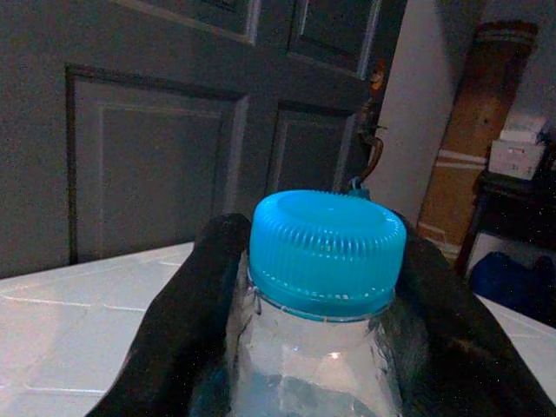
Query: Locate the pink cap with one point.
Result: not found
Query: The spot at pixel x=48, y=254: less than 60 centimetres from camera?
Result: yes
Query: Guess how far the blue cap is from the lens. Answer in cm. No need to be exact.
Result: about 6 centimetres
